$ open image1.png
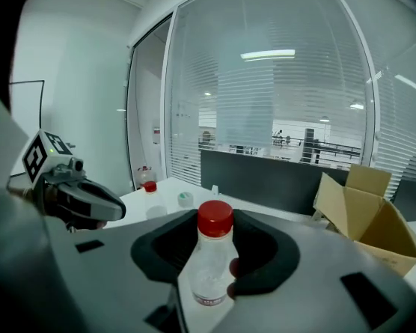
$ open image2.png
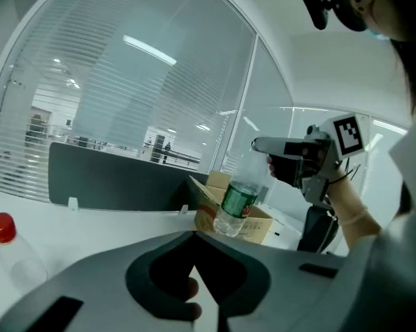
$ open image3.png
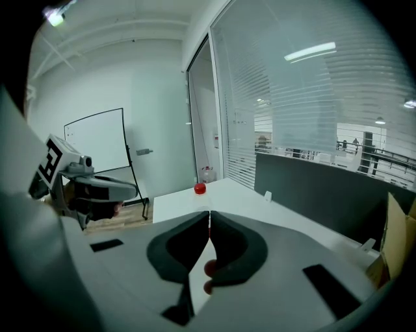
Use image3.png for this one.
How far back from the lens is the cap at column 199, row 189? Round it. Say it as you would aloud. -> Ten inches
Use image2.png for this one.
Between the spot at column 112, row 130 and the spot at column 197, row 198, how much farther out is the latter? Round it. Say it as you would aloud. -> Twelve inches
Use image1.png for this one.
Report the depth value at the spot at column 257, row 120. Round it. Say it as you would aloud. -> Twenty inches
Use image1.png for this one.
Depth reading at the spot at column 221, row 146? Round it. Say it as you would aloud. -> Twenty-five inches
